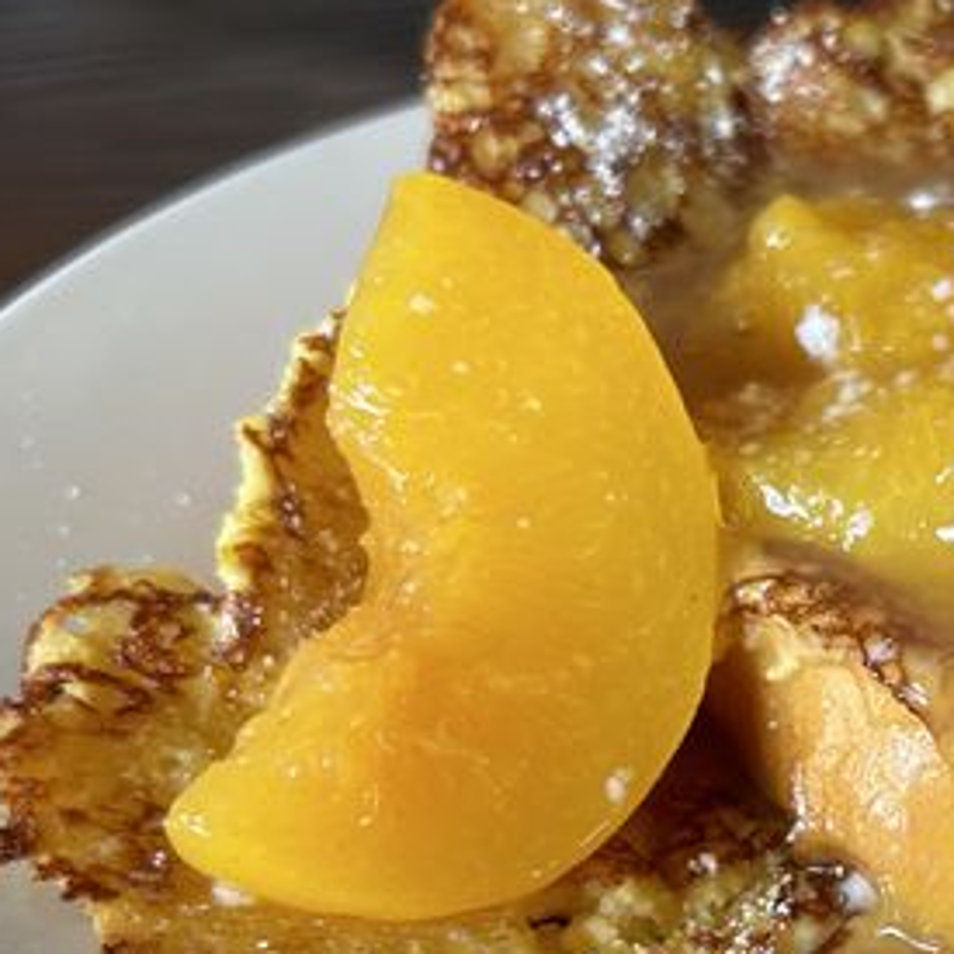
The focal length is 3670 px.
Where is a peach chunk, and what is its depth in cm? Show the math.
Position in the image: (480, 588)
Edges: (397, 921), (563, 241)
Size in the image = √((563 − 397)² + (921 − 241)²) = 700 px
Actual size ≈ 6.0 cm
Distance = focal length × actual size ÷ size in the image = 3670 × 6.0 ÷ 700 = 31.5 cm
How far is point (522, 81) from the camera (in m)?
0.378
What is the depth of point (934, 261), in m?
0.348
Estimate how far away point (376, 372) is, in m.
0.321
